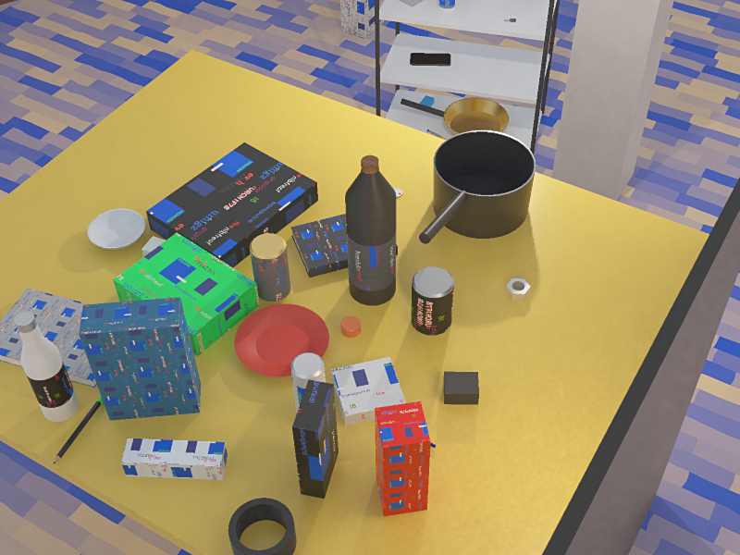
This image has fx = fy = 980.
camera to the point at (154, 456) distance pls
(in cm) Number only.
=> 155
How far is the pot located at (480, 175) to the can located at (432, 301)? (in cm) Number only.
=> 46
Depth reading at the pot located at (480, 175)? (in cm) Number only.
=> 206
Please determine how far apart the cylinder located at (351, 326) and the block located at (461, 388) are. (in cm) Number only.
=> 24
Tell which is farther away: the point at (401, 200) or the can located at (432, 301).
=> point at (401, 200)
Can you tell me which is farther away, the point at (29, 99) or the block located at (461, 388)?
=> point at (29, 99)
